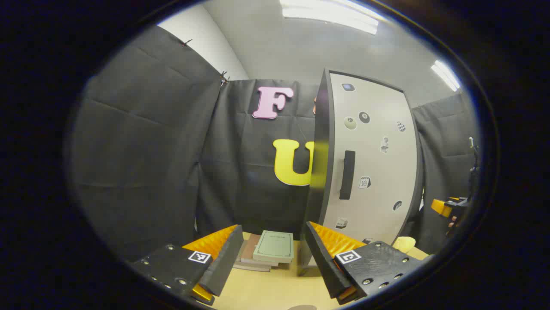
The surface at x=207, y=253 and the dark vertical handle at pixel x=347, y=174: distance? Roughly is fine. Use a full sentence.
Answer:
The estimated distance from the dark vertical handle at pixel x=347, y=174 to the surface at x=207, y=253 is 34 centimeters.
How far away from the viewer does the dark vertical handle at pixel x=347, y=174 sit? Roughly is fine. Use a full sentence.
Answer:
The dark vertical handle at pixel x=347, y=174 has a depth from the camera of 31 centimeters.
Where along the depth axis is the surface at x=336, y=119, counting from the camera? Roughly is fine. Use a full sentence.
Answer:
The scene depth at the surface at x=336, y=119 is 35 centimeters.
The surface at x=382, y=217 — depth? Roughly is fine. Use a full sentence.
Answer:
From where the picture was taken, the surface at x=382, y=217 is about 30 centimeters away.
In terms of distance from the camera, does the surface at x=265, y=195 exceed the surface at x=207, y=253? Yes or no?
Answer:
Yes
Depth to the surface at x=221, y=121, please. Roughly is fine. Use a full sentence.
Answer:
In camera coordinates, the surface at x=221, y=121 has a depth of 96 centimeters.
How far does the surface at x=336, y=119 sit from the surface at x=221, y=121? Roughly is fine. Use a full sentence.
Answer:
From the surface at x=221, y=121 to the surface at x=336, y=119 it is 86 centimeters.
